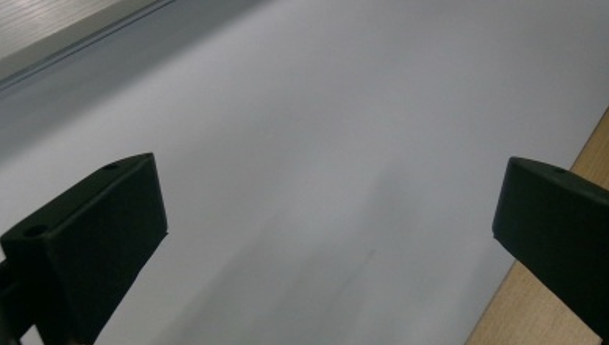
What's the camera's distance to the surface at 91,127 in meters?
About 0.165m from the camera.
What's the camera's distance to the surface at 135,164 in meters?
About 0.083m from the camera.
What's the camera's distance to the surface at 261,16 in meters?
About 0.217m from the camera.
What's the camera's distance to the surface at 239,106 in meters?
About 0.176m from the camera.
What's the camera's distance to the surface at 55,119 in meters?
About 0.167m from the camera.
What's the camera's distance to the surface at 64,97 in meters?
About 0.175m from the camera.
Distance from the surface at 135,164 to the surface at 55,119 in meters?
Around 0.120m.
